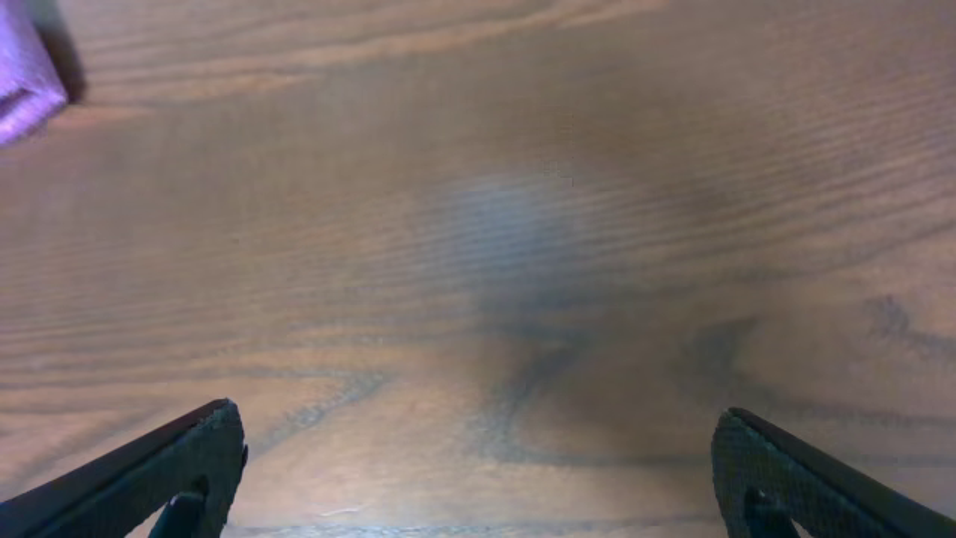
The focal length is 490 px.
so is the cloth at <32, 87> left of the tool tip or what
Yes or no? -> yes
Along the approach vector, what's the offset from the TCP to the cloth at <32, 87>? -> 0.232 meters.
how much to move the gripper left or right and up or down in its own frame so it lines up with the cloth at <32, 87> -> 0.266 meters left, 0.049 meters up.
